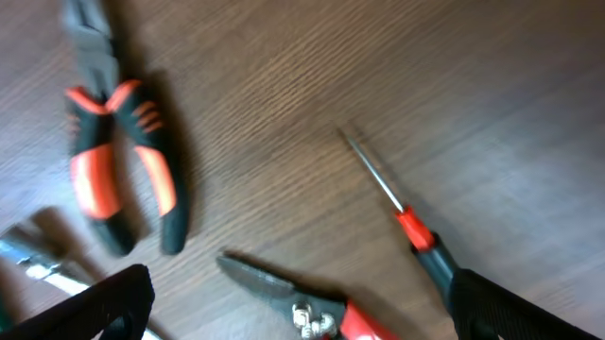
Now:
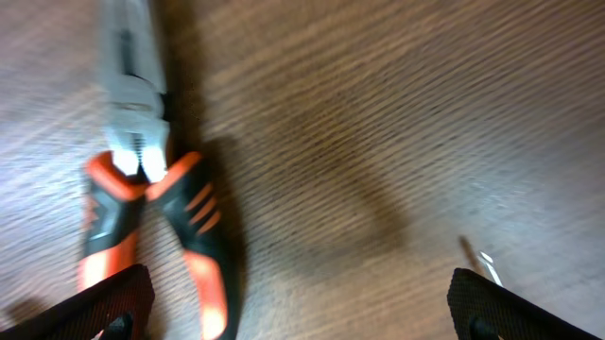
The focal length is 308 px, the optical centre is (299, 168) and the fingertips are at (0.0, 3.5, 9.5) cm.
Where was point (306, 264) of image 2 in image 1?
[231, 160]
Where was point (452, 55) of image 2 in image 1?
out of view
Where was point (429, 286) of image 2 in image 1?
[323, 170]
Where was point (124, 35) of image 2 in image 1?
[79, 4]
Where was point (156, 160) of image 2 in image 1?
[112, 85]
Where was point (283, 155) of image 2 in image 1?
[201, 78]
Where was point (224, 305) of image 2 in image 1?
[171, 186]
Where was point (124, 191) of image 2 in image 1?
[93, 107]
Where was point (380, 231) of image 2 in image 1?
[279, 129]
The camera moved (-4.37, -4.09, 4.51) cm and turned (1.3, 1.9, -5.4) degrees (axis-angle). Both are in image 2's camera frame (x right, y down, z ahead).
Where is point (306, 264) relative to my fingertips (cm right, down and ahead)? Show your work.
Same point in image 1: (231, 160)
Lens distortion: small
Without the rotation = (231, 160) rotated by (-1.3, -1.9, 5.4) degrees = (221, 160)
Disparity in y = 160 − 264 = -104 px
Pixels from centre = 160 − 168 = -8 px
Depth = (focal length × move down − pixels from centre × move ahead) / disparity = (308 × (-4.09) − (-8) × 4.51) / (-104) = (-1259.72 − (-36.08)) / (-104) = -1223.64 / (-104) = 11.8 cm
Right of the camera = (x − centre x) × depth / focal length = (306 − 299) × 11.8 / 308 = 0.3 cm
Down from the camera = (y − centre y) × depth / focal length = (264 − 168) × 11.8 / 308 = 3.7 cm
From the fingertips = (right, down, depth) − fingertips = (0.3, 3.7, 11.8) − (0.0, 3.5, 9.5) = (0.3, 0.2, 2.3) cm
Is that point where the fingertips would close? no
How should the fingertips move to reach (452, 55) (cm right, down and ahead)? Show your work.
Same point in image 1: out of view, so can't triangulate
Estimated depth ≈ 9.5 cm
Right of the camera = (x − centre x) × depth / focal length = (452 − 299) × 9.5 / 308 = 4.7 cm
Down from the camera = (y − centre y) × depth / focal length = (55 − 168) × 9.5 / 308 = -3.5 cm
From the fingertips = (right, down, depth) − fingertips = (4.7, -3.5, 9.5) − (0.0, 3.5, 9.5) = (4.7, -7.0, 0.0) cm
Is that point where the fingertips would close? no
